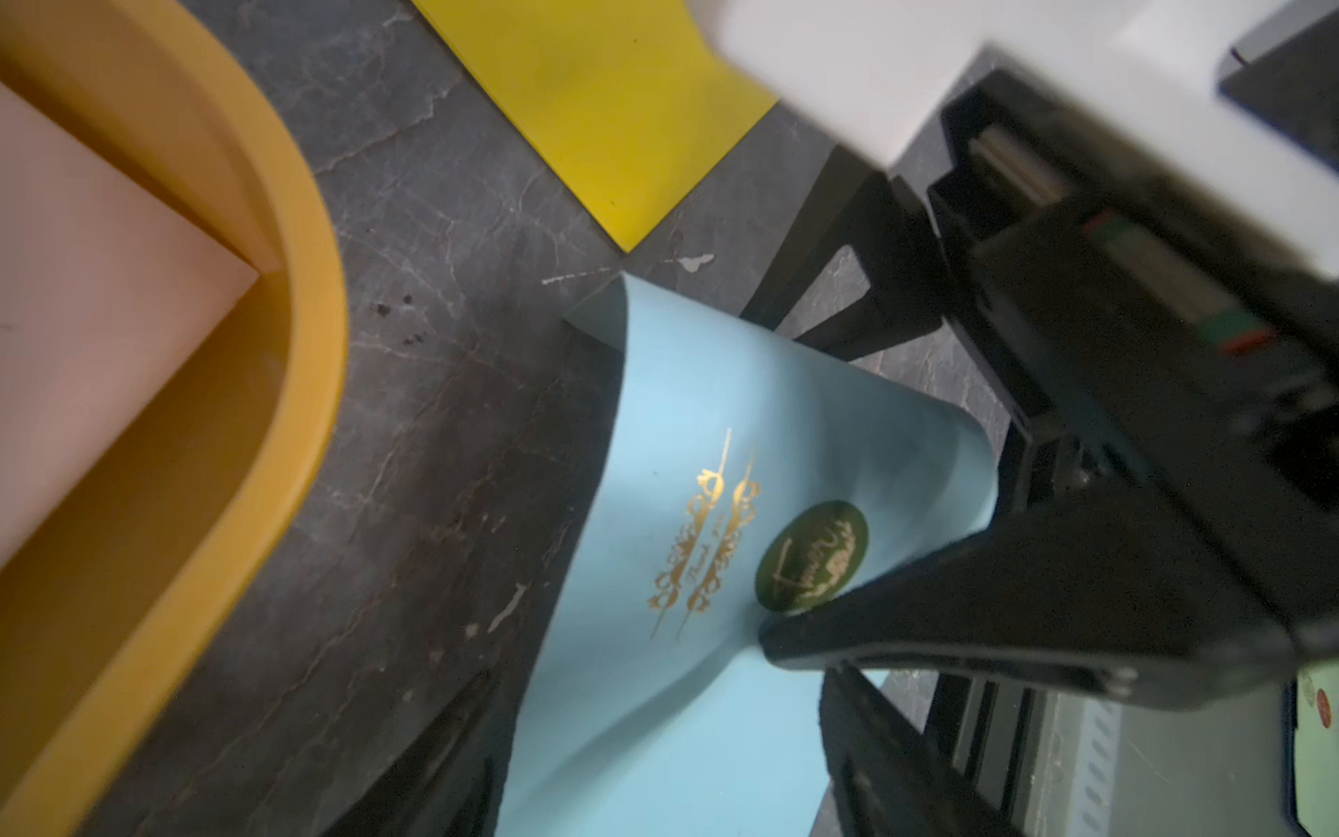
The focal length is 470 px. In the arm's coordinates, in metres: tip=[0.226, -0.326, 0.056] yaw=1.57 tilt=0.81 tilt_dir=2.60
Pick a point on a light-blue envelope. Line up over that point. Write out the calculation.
Light-blue envelope: pixel (696, 405)
Going straight down, the gripper lands at: (588, 638)
Gap right in the image ≈ -0.004 m
Gap up in the image ≈ 0.050 m
Image right, in the arm's axes = (cos(yaw), sin(yaw)) = (cos(1.57), sin(1.57)) = (0.001, 1.000)
Image up, in the arm's axes = (-sin(yaw), cos(yaw)) = (-1.000, 0.001)
Move = gap right · image right + gap up · image up = -0.004 · (0.001, 1.000) + 0.050 · (-1.000, 0.001) = (-0.050, -0.004) m
Goal = tip + move = (0.226, -0.326) + (-0.050, -0.004) = (0.176, -0.330) m
Distance to move = √((-0.050)² + (-0.004)²) = 0.050 m
Lined up before moving (within 0.02 m)? 0.050 ≥ 0.02, so no
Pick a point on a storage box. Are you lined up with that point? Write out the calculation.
Storage box: pixel (310, 349)
Going straight down, the gripper lands at: (588, 638)
Gap right in the image ≈ -0.061 m
Gap up in the image ≈ 0.051 m
Image right, in the arm's axes = (cos(yaw), sin(yaw)) = (cos(1.57), sin(1.57)) = (0.001, 1.000)
Image up, in the arm's axes = (-sin(yaw), cos(yaw)) = (-1.000, 0.001)
Move = gap right · image right + gap up · image up = -0.061 · (0.001, 1.000) + 0.051 · (-1.000, 0.001) = (-0.051, -0.061) m
Goal = tip + move = (0.226, -0.326) + (-0.051, -0.061) = (0.175, -0.387) m
Distance to move = √((-0.051)² + (-0.061)²) = 0.080 m
Lined up (within 0.02 m)? 0.080 ≥ 0.02, so no
